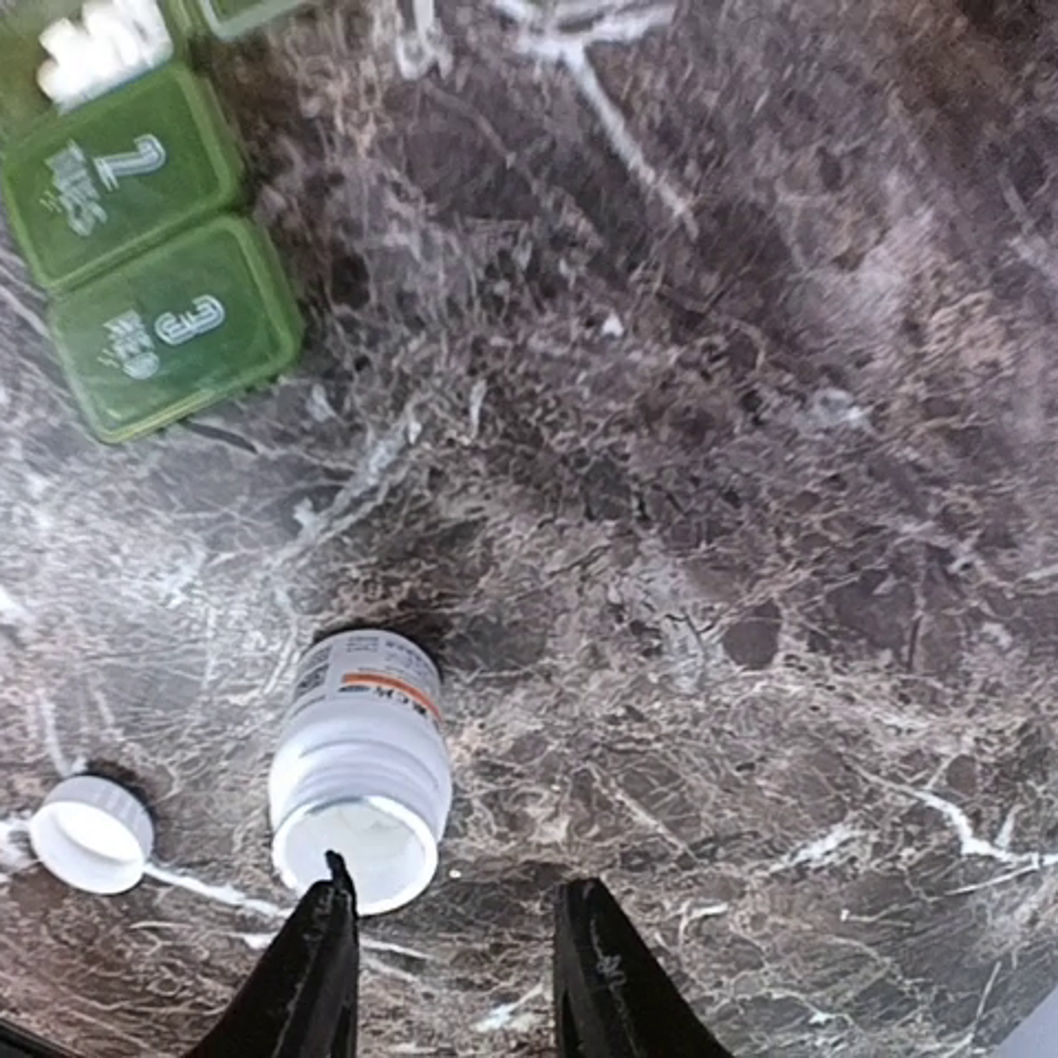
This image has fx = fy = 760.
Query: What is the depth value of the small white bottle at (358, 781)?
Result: 11.1 cm
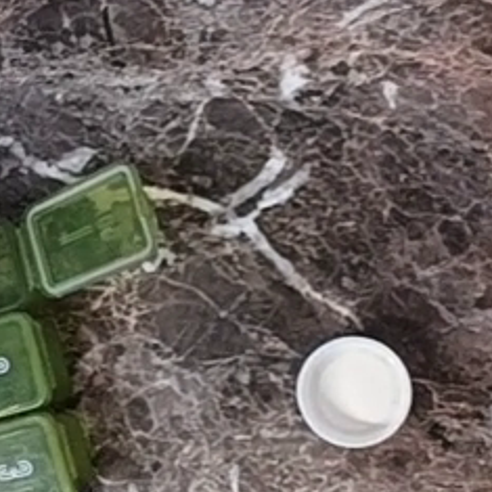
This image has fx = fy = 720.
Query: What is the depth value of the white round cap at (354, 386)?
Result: 18.2 cm
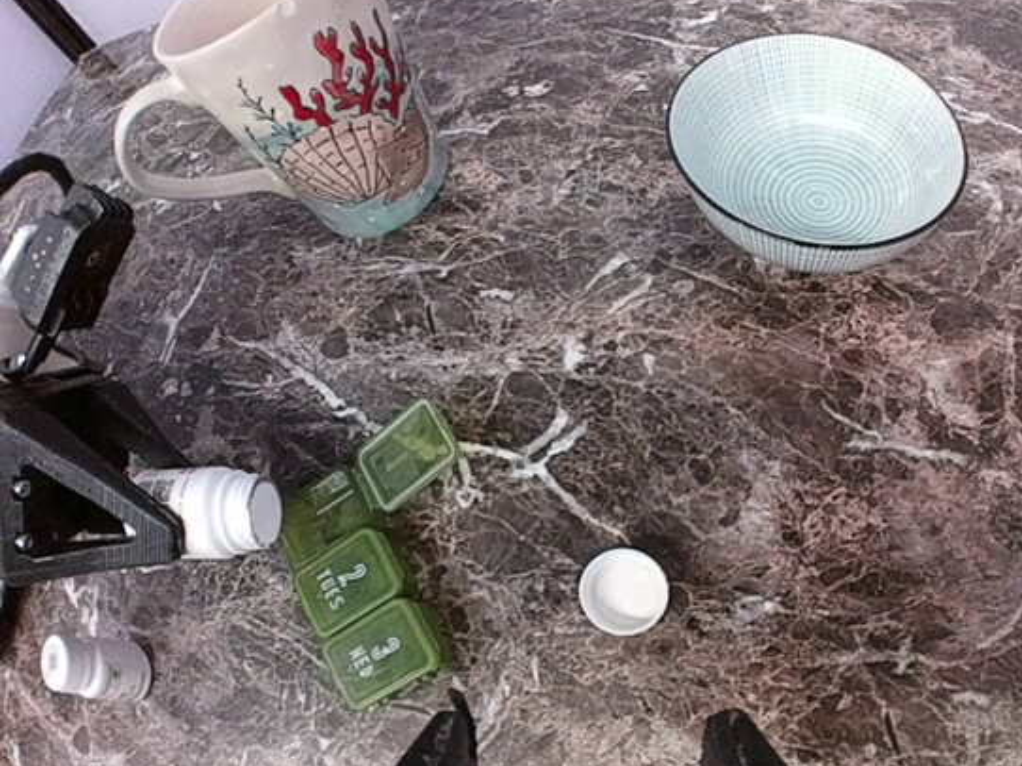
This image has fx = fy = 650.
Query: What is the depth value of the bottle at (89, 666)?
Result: 21.1 cm
